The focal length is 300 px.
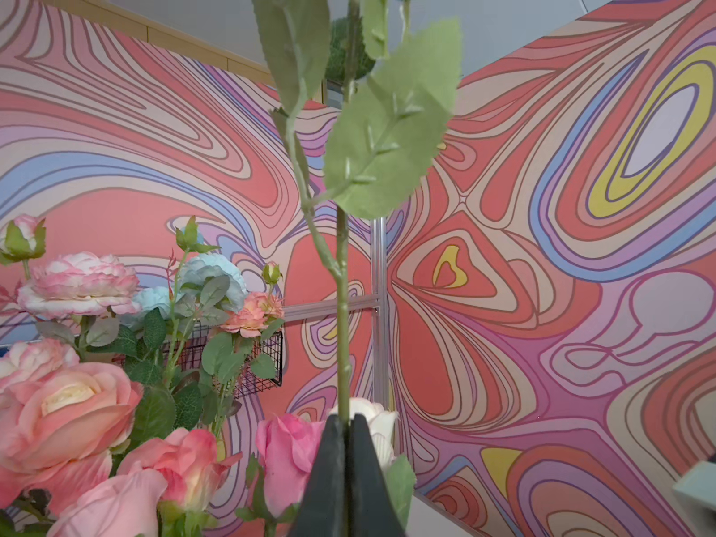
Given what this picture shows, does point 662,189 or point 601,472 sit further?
point 601,472

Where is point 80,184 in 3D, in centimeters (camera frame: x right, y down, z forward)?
(-45.4, -12.8, 46.5)

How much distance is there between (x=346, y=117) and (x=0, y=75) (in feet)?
2.155

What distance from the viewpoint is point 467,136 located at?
2.250 feet

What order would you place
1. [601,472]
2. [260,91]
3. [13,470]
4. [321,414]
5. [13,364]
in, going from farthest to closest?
[321,414] → [260,91] → [601,472] → [13,364] → [13,470]

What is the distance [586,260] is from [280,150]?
654mm

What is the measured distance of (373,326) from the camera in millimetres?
894

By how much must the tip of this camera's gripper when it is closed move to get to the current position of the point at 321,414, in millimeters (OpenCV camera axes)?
(-90, 302, 682)

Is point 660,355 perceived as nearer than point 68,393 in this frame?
No

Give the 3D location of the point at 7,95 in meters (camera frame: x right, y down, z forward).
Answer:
(-0.516, -0.237, 0.411)

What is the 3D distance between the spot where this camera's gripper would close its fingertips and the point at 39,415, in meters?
0.210

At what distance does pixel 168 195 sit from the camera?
550 millimetres

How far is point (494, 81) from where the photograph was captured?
637mm

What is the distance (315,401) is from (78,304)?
2.068 ft

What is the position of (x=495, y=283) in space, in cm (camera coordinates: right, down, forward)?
(29.0, 2.9, 65.6)

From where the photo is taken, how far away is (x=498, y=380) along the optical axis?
0.662m

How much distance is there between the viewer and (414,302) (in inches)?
31.97

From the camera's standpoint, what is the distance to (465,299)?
70.8cm

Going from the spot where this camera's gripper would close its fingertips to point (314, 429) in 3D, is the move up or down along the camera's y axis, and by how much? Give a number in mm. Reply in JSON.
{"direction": "down", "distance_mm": 54}

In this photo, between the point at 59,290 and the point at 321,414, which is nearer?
the point at 59,290

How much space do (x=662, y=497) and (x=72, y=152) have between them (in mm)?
1057

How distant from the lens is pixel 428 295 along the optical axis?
78.2cm

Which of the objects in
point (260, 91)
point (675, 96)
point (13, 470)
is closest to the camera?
point (13, 470)

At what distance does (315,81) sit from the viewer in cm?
7.5

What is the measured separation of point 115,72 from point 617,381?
985mm

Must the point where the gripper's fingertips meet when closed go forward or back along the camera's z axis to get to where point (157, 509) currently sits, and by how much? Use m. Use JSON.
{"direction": "forward", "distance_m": 0.101}

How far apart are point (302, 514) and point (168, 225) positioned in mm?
611
